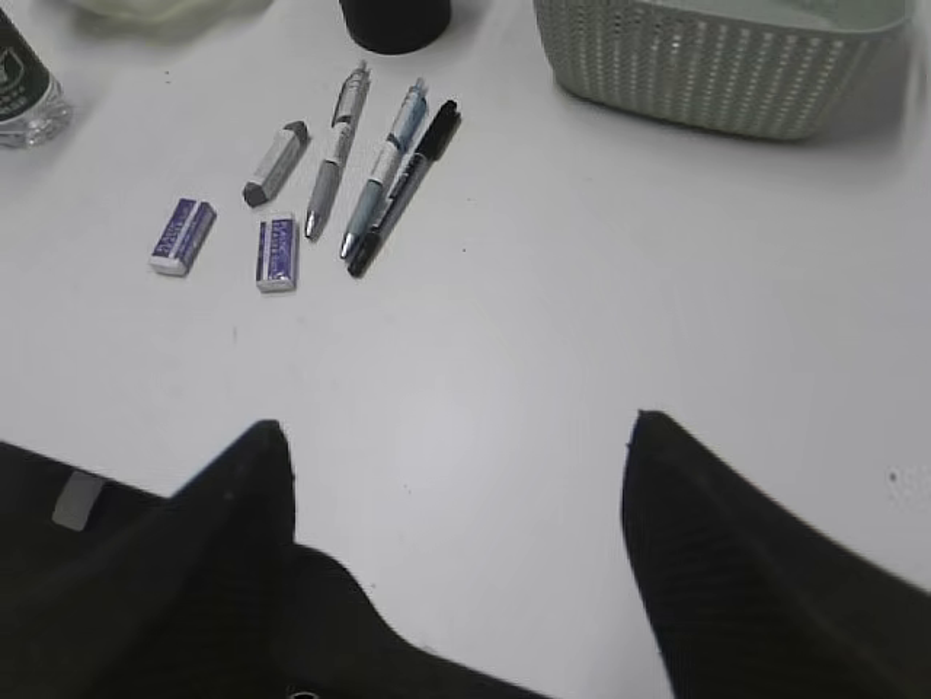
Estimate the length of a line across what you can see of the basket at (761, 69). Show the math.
True span ≈ 17.1 cm
Edge pixels: (554, 69), (867, 69)
Apparent span = 867 - 554 = 313 px
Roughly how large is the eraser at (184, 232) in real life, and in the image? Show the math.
True span ≈ 4.8 cm
Edge pixels: (164, 273), (200, 203)
Apparent span = √((200 - 164)² + (273 - 203)²) = 79 px
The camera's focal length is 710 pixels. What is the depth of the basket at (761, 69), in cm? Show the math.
Depth = focal length · true span / apparent span = 710 · 17.1 / 313 = 38.8 cm
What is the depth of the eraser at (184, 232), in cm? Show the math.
Depth = focal length · true span / apparent span = 710 · 4.8 / 79 = 43.1 cm
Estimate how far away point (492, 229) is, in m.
0.420
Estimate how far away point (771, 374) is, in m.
0.358
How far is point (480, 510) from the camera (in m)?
0.341
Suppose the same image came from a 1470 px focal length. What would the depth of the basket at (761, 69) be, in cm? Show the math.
Depth = focal length · true span / apparent span = 1470 · 17.1 / 313 = 80.3 cm
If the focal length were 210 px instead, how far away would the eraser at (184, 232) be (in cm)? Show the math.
Depth = focal length · true span / apparent span = 210 · 4.8 / 79 = 12.8 cm
